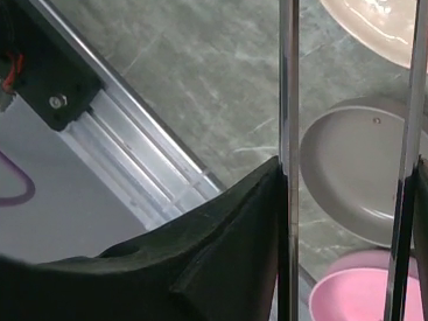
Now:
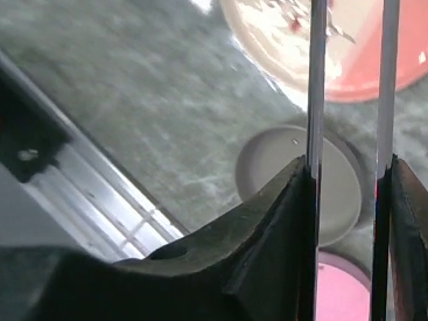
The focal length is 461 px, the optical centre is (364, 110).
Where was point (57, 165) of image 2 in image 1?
[93, 113]
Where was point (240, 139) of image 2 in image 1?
[305, 106]
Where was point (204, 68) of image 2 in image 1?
[263, 13]
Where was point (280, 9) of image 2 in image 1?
out of view
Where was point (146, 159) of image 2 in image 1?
[192, 117]
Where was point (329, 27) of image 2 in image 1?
out of view
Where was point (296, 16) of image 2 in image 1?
out of view
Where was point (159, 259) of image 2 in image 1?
on the gripper
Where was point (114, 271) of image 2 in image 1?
on the gripper
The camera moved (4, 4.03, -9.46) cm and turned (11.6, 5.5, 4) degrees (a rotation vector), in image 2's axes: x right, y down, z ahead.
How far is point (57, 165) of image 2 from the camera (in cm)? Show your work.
Same point in image 1: (93, 113)
Lens distortion: small
Corrected for the turn = (93, 113) rotated by (-11.6, -5.5, -4) degrees = (25, 234)
Disparity in y = 234 - 165 = 69 px
Pixels from centre = 234 - 110 = 124 px
Depth = (focal length * move down - pixels from centre * move ahead) / disparity = (461 * 4.03 - 124 * (-9.46)) / 69 = (1857.83 - (-1173.04)) / 69 = 3030.87 / 69 = 43.9 cm
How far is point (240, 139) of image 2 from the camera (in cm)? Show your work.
Same point in image 1: (305, 106)
Lens distortion: small
Corrected for the turn = (305, 106) rotated by (-11.6, -5.5, -4) degrees = (261, 207)
Disparity in y = 207 - 139 = 68 px
Pixels from centre = 207 - 110 = 97 px
Depth = (focal length * move down - pixels from centre * move ahead) / disparity = (461 * 4.03 - 97 * (-9.46)) / 68 = (1857.83 - (-917.62)) / 68 = 2775.45 / 68 = 40.8 cm
